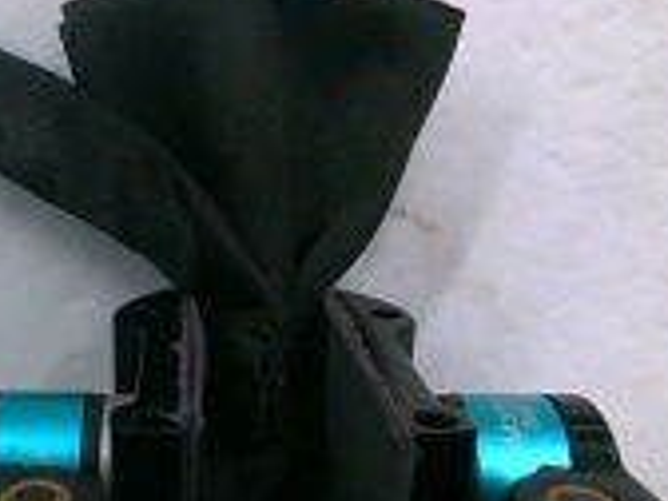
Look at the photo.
**Question:** Which would the camera see as farther away: the surface at [475, 5] or the surface at [200, 49]?
**Answer:** the surface at [475, 5]

**Question:** Give the depth of the surface at [45, 37] relative to the camera. (in metres)
**Answer:** 0.118 meters

**Question:** Depth to the surface at [395, 260], please. (in metres)
**Answer:** 0.118 meters

**Question:** Tell me the distance between the camera and the surface at [622, 363]. (in metres)
**Answer:** 0.120 meters

